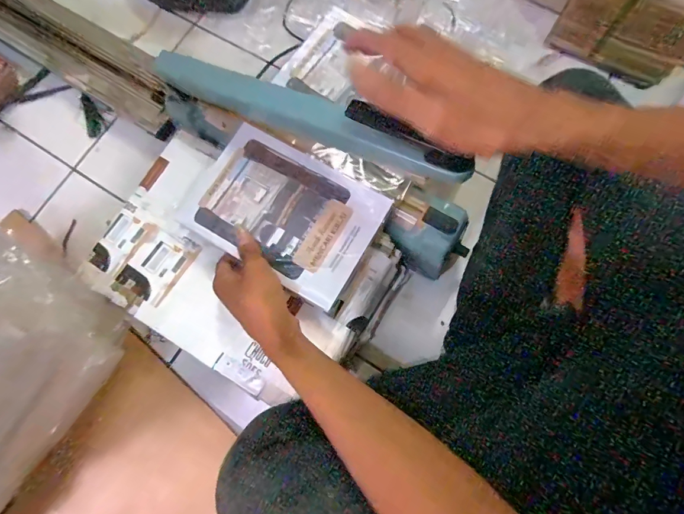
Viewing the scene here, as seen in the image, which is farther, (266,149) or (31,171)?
(31,171)

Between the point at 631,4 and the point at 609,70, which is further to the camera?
the point at 609,70

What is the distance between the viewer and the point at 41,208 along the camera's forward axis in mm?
563

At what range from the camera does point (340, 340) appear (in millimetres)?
423

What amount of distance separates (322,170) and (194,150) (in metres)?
0.173

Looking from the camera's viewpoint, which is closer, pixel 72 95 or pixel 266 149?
pixel 266 149

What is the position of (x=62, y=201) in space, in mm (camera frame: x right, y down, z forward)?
(-407, -81, 569)

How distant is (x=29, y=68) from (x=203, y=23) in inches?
10.96

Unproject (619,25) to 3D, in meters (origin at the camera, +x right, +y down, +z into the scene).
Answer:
(0.365, -0.305, 0.514)

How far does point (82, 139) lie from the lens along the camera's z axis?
0.593m

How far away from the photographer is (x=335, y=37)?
1.576ft

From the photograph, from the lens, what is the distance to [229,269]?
1.365ft

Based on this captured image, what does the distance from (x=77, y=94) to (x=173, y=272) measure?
1.230 feet

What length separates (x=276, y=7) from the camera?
608mm

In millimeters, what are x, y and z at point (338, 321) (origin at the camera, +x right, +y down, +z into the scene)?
(-4, 71, 430)

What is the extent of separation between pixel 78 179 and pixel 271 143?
0.337m

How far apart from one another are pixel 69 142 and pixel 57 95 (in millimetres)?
83

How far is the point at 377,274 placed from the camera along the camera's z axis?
1.457 ft

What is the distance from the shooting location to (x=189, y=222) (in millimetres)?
432

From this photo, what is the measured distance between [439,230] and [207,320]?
278 mm

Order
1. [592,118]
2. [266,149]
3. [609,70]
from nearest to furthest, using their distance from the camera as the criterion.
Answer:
[592,118]
[266,149]
[609,70]

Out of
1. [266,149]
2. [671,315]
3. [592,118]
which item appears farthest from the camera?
[266,149]

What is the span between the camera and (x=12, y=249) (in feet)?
1.775
